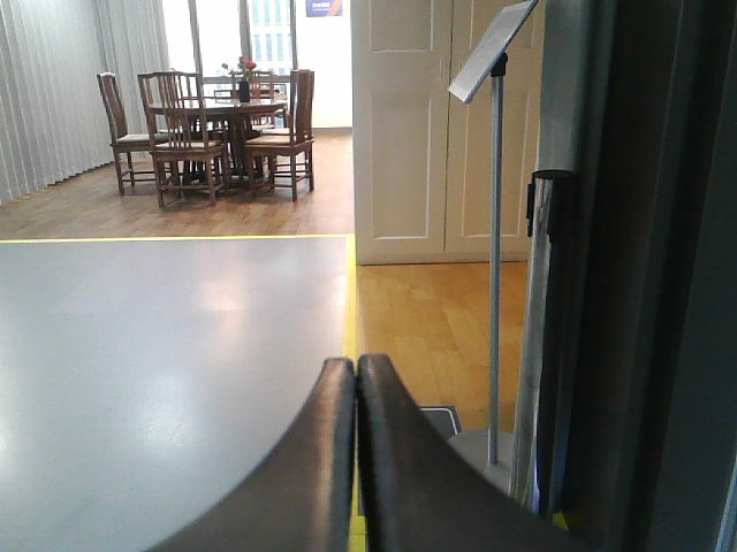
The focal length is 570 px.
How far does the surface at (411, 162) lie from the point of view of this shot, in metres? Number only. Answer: 3.014
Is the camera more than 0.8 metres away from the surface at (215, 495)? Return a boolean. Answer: True
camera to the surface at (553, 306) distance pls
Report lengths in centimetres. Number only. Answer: 96.8
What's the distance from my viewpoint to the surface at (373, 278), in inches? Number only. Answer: 116.2
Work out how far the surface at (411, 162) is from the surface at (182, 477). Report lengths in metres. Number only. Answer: 1.995
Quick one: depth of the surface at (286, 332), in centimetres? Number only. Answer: 228.7
